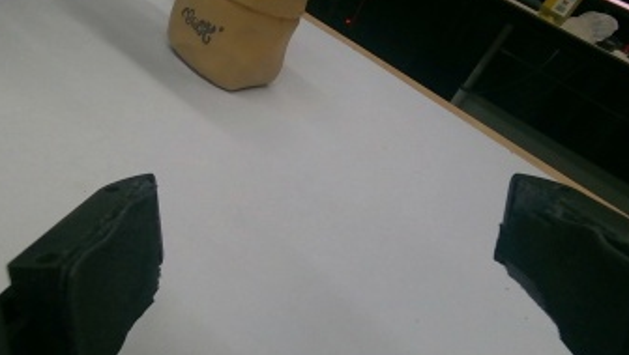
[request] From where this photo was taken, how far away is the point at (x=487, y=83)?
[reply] 163.4 centimetres
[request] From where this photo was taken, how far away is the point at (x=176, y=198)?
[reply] 17.9 centimetres
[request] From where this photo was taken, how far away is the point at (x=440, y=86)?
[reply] 172.3 centimetres
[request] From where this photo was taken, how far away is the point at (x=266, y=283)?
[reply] 16.5 centimetres
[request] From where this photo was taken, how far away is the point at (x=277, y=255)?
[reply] 17.9 centimetres
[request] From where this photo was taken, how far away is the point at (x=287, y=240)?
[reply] 18.8 centimetres
